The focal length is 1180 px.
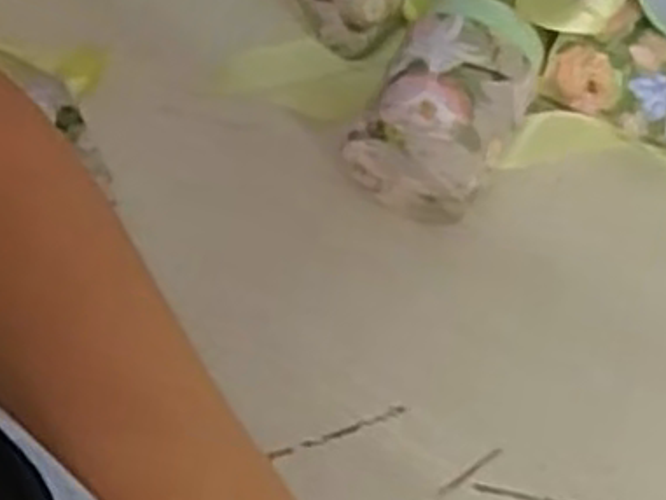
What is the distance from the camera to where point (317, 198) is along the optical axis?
626 mm

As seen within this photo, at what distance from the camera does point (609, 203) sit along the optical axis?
0.62m

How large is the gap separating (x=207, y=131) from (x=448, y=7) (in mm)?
146

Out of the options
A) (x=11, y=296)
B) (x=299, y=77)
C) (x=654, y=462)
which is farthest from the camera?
(x=299, y=77)

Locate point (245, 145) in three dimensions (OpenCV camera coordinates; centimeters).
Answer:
(-4.7, -5.6, 63.8)

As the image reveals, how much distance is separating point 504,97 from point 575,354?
0.13m

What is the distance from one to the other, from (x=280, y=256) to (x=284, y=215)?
0.02m

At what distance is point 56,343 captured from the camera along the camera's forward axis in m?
0.32

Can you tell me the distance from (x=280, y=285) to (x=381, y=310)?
0.05m

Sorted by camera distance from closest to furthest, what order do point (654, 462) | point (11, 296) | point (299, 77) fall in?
point (11, 296) < point (654, 462) < point (299, 77)

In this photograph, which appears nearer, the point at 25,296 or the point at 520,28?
the point at 25,296

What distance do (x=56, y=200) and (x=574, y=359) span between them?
0.32 metres

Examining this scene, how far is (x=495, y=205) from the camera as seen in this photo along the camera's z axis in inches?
24.47

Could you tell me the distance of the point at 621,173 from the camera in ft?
2.08

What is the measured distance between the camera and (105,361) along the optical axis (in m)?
0.32

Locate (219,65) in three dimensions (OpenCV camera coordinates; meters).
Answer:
(-0.064, -0.103, 0.669)

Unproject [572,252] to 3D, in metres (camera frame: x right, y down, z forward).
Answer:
(0.124, 0.001, 0.609)

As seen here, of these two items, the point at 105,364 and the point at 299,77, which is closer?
the point at 105,364

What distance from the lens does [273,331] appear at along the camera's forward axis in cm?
59.4

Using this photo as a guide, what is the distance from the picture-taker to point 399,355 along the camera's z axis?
58.6 cm

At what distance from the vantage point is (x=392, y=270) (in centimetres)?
60.9

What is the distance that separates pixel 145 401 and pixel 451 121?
0.28 meters

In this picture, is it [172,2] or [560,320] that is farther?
[172,2]
